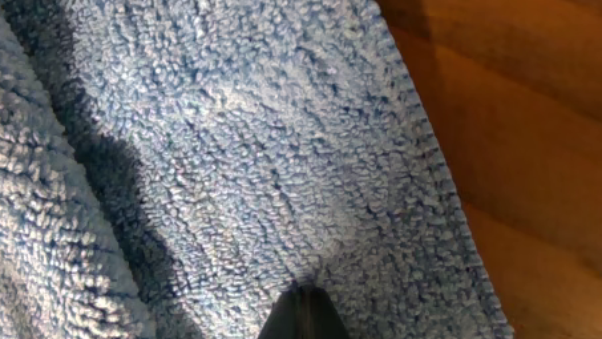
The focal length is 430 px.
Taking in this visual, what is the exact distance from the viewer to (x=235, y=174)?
8.4 cm

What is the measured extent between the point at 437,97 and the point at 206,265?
0.186 feet

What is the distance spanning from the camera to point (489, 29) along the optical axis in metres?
0.076

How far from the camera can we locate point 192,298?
0.093 m

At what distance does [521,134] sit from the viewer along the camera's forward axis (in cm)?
8.0

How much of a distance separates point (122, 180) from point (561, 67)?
0.283ft

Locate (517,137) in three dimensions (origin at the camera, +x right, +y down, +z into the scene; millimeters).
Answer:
(40, -6, 80)

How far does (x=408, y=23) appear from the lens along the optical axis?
7.7 centimetres

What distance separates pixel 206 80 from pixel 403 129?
3.7cm

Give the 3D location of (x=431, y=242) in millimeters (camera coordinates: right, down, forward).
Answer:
(25, 14, 83)

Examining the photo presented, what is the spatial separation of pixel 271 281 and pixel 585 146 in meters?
0.066

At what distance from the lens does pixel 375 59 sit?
2.87 inches

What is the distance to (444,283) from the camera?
84 millimetres

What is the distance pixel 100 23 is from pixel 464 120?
69 mm

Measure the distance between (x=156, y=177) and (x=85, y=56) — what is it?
0.026 m

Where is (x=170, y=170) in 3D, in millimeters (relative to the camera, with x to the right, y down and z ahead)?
(-26, 0, 86)

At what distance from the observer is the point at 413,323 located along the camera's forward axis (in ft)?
0.286

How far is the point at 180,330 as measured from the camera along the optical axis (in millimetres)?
96
